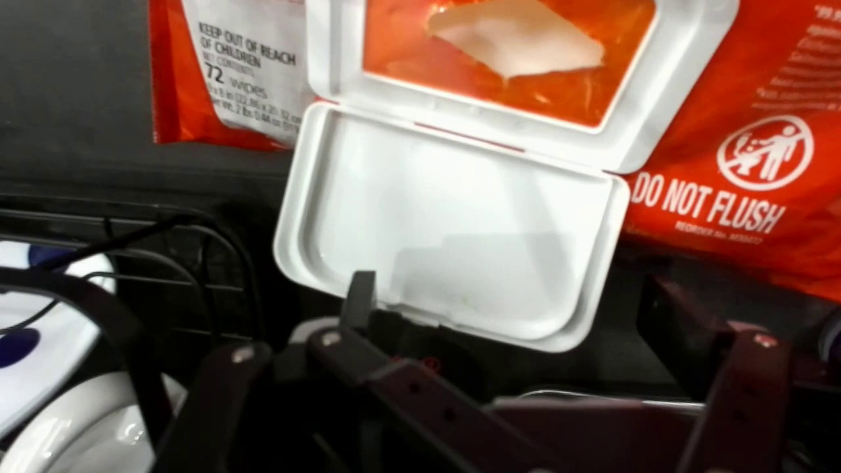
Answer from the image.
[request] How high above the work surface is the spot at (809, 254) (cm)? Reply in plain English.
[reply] The spot at (809, 254) is 4.5 centimetres above the work surface.
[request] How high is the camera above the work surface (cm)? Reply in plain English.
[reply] The lens's height over the work surface is 21.0 centimetres.
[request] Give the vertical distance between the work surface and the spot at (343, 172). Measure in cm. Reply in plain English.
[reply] Relative to the work surface, the height of the spot at (343, 172) is 6.3 centimetres.
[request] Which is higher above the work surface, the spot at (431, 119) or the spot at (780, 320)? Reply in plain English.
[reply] The one that's higher is the spot at (431, 119).
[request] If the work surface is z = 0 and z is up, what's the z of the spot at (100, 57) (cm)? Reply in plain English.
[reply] The spot at (100, 57) is 0.0 centimetres above the work surface.
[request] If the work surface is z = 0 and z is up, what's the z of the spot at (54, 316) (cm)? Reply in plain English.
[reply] Relative to the work surface, the height of the spot at (54, 316) is 7.0 centimetres.
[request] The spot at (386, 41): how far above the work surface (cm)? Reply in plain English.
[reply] Relative to the work surface, the height of the spot at (386, 41) is 6.2 centimetres.
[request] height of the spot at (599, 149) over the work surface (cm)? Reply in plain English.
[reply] The spot at (599, 149) is 5.2 centimetres above the work surface.
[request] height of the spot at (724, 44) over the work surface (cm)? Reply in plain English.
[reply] Measured up from the work surface, the spot at (724, 44) is at 6.2 centimetres.
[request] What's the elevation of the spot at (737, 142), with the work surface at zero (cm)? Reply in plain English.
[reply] Measured up from the work surface, the spot at (737, 142) is at 4.8 centimetres.
